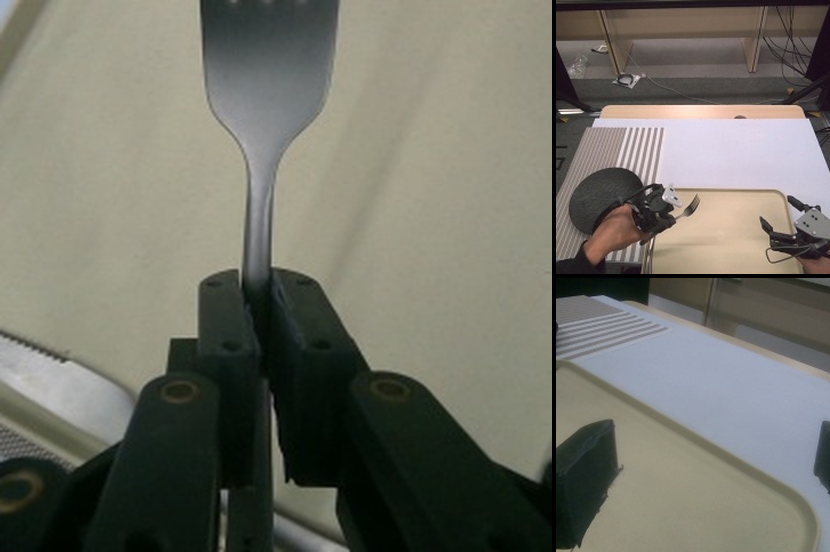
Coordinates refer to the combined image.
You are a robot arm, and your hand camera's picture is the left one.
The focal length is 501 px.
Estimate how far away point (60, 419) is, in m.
0.19
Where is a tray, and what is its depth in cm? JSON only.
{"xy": [465, 230], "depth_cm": 19.2}
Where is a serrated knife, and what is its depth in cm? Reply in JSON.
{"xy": [12, 355], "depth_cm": 19.0}
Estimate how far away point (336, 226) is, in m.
0.19
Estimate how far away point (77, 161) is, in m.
0.20
